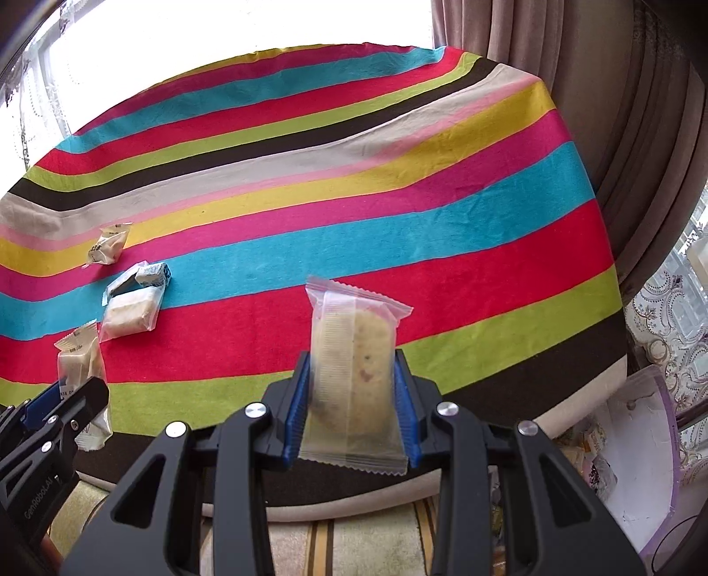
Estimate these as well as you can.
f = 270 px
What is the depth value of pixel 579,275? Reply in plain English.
The camera is 196 millimetres from pixel 579,275.

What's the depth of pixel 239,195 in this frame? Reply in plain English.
The depth is 292 millimetres.

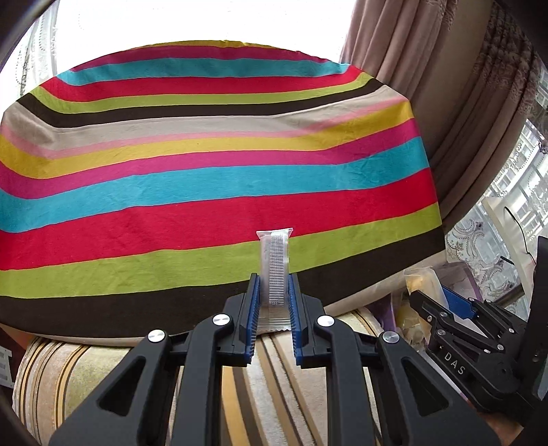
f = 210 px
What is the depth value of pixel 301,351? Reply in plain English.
The camera is 66 millimetres from pixel 301,351.

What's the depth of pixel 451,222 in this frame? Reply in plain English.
The depth is 667 millimetres.

